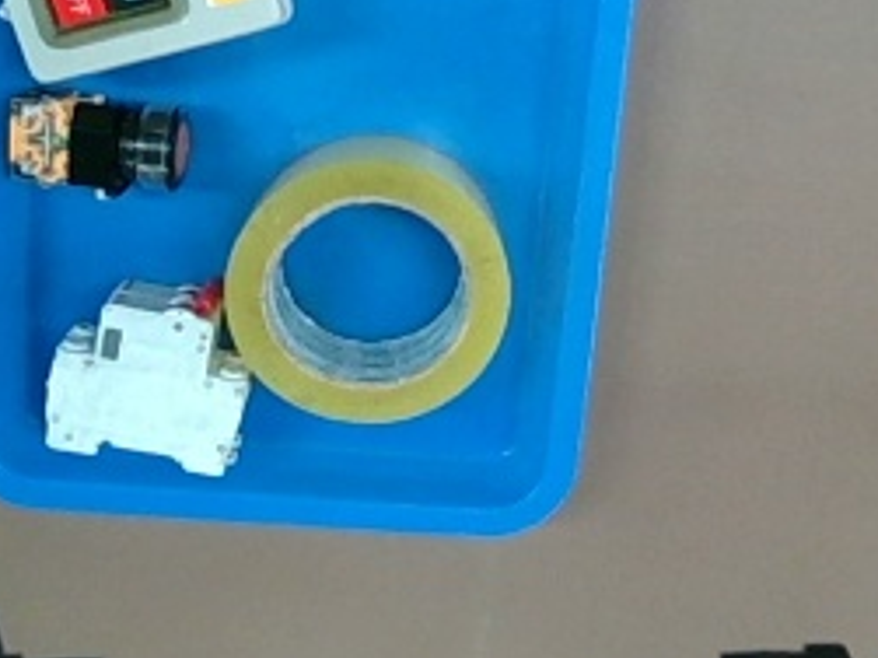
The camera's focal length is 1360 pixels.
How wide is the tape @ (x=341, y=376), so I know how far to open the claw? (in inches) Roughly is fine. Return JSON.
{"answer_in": 4}
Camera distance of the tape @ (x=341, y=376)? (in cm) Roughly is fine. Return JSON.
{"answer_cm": 55}
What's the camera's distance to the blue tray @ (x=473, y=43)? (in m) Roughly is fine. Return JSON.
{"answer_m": 0.57}
